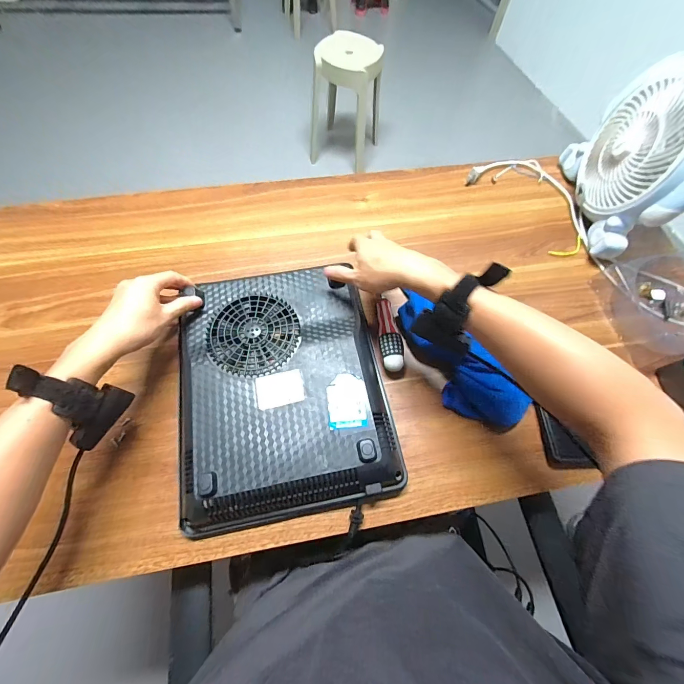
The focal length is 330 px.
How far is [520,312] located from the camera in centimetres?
30.4

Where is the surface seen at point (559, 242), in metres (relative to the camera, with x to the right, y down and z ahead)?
(0.397, -0.182, 0.596)

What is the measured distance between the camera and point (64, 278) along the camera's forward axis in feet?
1.699

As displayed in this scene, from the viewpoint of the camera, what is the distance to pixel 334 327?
448 millimetres

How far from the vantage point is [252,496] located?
0.366 meters

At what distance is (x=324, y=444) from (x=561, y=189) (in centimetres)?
67.9

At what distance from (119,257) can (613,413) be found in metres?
0.679

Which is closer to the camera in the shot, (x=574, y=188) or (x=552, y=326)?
(x=552, y=326)

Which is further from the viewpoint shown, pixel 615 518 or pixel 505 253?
pixel 505 253

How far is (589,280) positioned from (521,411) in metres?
0.303

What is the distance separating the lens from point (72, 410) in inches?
12.25

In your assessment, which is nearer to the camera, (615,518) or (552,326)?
(615,518)

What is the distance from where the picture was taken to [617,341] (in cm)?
51.8

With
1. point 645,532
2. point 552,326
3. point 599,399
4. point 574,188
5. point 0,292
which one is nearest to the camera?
point 645,532

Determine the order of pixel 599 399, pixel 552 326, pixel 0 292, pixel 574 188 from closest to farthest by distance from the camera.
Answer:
pixel 599 399 < pixel 552 326 < pixel 0 292 < pixel 574 188

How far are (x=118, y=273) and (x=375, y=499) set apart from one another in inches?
20.62

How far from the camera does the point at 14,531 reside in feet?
0.883

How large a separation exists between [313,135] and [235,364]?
154.3 centimetres

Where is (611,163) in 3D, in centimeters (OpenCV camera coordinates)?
(45.3, -30.1, 54.9)

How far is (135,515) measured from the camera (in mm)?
396

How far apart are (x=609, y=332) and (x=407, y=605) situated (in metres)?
0.497

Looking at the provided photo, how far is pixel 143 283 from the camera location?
38.2 centimetres

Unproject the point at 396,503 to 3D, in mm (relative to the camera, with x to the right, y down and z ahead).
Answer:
(68, 203, 411)
